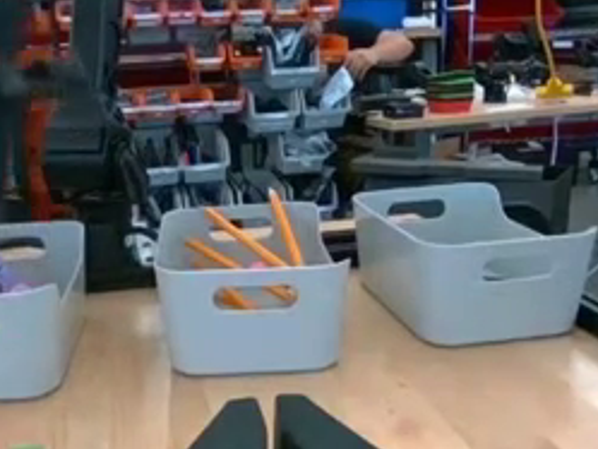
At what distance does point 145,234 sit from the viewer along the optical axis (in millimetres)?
756

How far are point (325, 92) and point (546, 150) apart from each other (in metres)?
0.81

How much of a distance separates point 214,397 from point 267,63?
6.225 ft

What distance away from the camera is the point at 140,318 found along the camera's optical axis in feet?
2.17

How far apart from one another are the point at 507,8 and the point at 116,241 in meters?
3.63

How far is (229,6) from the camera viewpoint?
235.8 centimetres

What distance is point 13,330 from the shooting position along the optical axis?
1.612ft

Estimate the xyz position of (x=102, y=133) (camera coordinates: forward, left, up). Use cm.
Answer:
(68.2, 17.5, 8.1)

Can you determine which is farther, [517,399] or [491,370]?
[491,370]

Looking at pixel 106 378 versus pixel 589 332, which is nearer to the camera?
pixel 106 378

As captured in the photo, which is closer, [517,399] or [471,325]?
[517,399]

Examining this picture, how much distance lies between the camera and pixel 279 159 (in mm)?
2384

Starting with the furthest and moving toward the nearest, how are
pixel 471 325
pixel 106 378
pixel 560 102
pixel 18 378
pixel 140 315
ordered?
pixel 560 102 → pixel 140 315 → pixel 471 325 → pixel 106 378 → pixel 18 378

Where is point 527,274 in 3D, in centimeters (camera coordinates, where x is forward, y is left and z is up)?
(59.0, -16.2, -3.8)

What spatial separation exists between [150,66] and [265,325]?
1998 millimetres

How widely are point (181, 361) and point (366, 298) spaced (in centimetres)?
21.4

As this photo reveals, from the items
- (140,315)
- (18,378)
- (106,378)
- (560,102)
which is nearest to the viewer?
(18,378)

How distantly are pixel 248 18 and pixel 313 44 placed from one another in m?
0.20

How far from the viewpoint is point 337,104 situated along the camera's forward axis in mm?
2372

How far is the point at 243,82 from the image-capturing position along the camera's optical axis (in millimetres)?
2353

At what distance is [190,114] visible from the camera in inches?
92.81

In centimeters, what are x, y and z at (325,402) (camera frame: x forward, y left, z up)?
(51.0, -1.6, -11.7)

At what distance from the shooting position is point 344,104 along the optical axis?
238.3 cm
